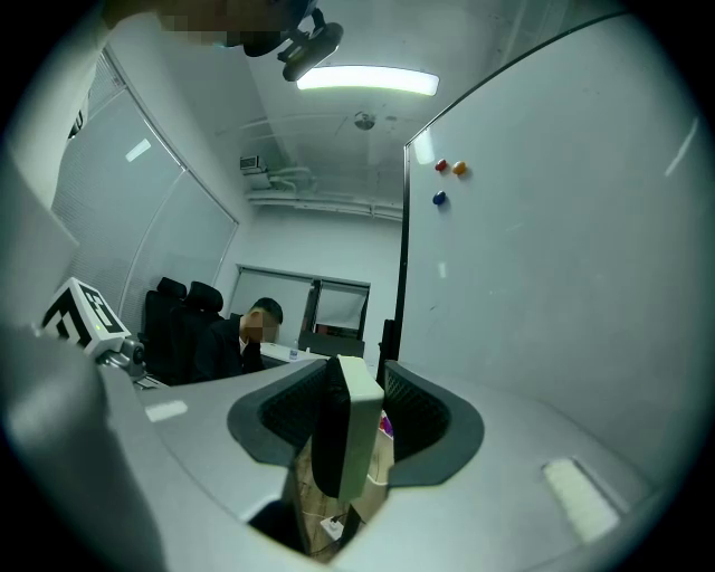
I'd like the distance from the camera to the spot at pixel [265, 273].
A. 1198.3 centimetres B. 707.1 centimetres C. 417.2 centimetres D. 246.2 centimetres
D
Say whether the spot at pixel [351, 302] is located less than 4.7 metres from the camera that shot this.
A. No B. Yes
B
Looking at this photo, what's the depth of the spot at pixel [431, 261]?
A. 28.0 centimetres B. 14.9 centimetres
A
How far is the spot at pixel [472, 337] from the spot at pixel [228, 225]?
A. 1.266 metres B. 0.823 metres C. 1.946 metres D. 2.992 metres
D
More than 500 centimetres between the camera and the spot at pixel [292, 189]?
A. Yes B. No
B
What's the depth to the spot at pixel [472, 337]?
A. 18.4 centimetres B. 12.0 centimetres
A
